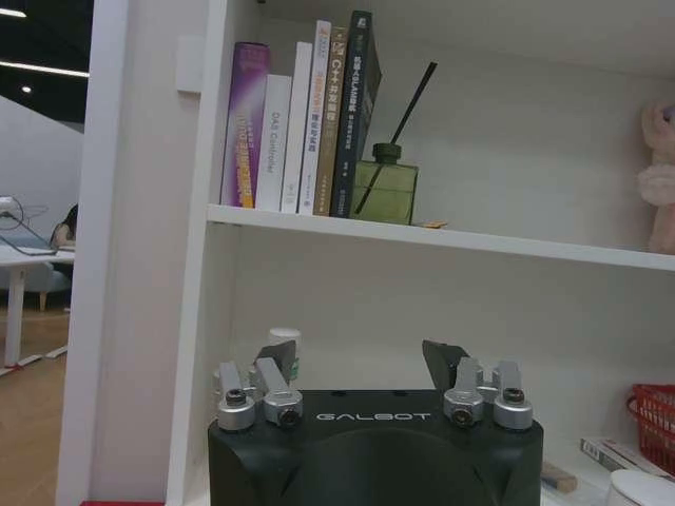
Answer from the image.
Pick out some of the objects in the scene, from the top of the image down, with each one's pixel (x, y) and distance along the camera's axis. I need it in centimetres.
1. white book: [323, 32], 50.0 cm
2. purple book: [251, 61], 50.3 cm
3. black book: [363, 76], 51.5 cm
4. white book: [299, 101], 50.5 cm
5. brown book: [332, 101], 50.7 cm
6. white book: [270, 171], 51.3 cm
7. green glass bottle: [384, 189], 58.2 cm
8. white table: [18, 264], 244.2 cm

